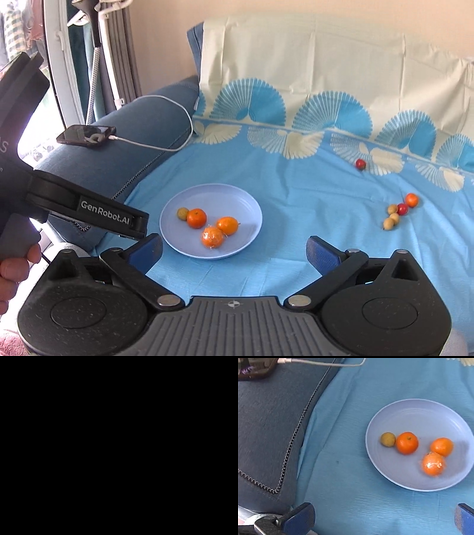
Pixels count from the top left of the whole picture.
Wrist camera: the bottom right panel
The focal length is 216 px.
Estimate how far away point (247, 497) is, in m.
0.243
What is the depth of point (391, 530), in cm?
31.1
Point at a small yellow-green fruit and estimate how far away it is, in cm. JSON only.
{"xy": [388, 440], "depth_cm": 37.4}
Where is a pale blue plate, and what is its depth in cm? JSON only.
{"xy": [460, 430], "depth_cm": 39.6}
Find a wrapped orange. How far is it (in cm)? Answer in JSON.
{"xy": [433, 464], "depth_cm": 33.8}
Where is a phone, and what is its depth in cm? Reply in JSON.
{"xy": [240, 366], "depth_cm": 27.2}
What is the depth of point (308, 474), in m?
0.363
